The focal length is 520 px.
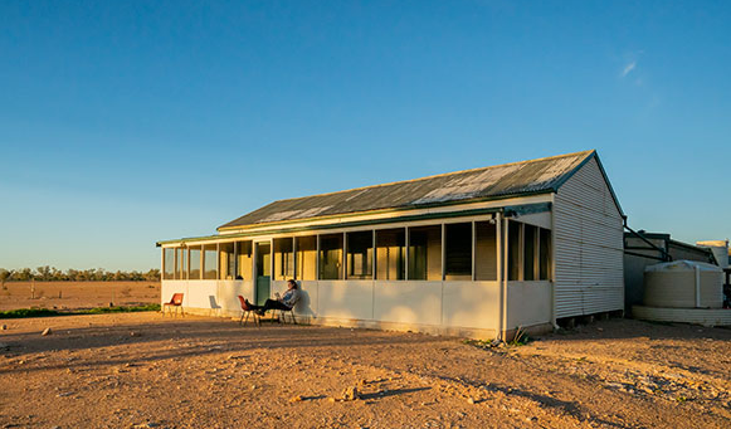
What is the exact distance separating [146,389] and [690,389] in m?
7.22

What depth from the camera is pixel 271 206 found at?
24751mm

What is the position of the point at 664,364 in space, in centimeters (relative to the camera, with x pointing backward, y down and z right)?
(-894, 251, 495)

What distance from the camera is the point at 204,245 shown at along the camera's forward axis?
17.9 meters

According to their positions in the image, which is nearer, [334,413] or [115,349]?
[334,413]

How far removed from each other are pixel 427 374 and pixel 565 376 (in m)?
2.07

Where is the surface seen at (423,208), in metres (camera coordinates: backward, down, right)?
(-16.44, -0.17, 1.78)

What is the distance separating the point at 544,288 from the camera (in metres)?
13.2

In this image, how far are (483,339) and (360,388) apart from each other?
18.2 feet

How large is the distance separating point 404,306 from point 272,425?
8.10 m

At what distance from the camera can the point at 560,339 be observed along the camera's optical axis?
12.0 meters

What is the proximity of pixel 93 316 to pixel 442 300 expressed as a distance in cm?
1358

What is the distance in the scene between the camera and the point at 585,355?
973 centimetres

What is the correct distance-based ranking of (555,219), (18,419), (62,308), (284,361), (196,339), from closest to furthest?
(18,419) < (284,361) < (196,339) < (555,219) < (62,308)

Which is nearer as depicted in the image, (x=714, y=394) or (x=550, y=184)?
(x=714, y=394)

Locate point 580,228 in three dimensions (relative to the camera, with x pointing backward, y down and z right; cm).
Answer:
(-1539, 43, 611)

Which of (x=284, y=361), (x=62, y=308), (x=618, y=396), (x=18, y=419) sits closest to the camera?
(x=18, y=419)

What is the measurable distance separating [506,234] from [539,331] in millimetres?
2942

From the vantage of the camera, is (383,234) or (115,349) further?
(383,234)

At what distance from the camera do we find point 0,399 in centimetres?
580

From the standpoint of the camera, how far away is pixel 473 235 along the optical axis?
11.6 metres

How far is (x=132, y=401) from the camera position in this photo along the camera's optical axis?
5758mm

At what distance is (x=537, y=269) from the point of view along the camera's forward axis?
13109 millimetres
